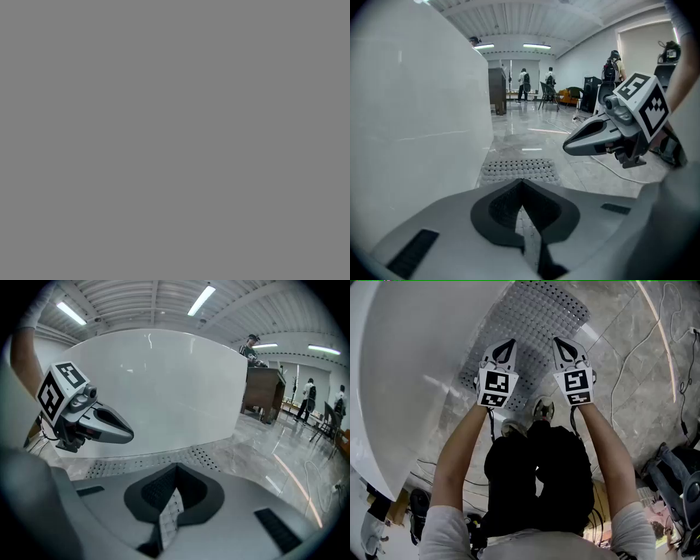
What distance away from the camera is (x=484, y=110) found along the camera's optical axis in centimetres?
49.9

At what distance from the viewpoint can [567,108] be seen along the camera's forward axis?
260.8 centimetres

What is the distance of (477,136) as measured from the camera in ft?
1.326

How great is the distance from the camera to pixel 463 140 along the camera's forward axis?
0.271m

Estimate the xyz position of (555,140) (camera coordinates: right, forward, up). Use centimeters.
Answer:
(26.2, 74.1, 0.1)

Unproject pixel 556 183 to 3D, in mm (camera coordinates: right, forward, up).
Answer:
(142, 367, -193)

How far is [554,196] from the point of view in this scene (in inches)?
2.77

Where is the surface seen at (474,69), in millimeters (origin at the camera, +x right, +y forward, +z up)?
(-227, 304, 318)

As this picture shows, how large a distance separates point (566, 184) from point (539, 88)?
5.919m

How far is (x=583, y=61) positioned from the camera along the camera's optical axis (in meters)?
2.490

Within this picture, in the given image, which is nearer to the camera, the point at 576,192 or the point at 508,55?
the point at 576,192

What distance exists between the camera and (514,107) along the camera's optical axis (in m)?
2.411

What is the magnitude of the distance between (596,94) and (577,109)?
79.5 cm

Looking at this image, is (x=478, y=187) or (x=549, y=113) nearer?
(x=478, y=187)

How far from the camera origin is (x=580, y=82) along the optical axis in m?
2.966

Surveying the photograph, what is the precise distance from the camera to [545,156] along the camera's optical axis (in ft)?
1.775

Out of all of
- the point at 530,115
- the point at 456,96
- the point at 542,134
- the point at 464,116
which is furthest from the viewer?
the point at 530,115

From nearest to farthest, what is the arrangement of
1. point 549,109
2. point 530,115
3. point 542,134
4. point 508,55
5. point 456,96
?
1. point 456,96
2. point 542,134
3. point 530,115
4. point 549,109
5. point 508,55

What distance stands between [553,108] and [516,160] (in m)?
2.485

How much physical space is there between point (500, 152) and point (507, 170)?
6.68 inches

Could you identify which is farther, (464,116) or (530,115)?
(530,115)

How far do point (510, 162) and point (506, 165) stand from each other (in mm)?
33

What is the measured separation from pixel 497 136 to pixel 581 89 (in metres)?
2.768
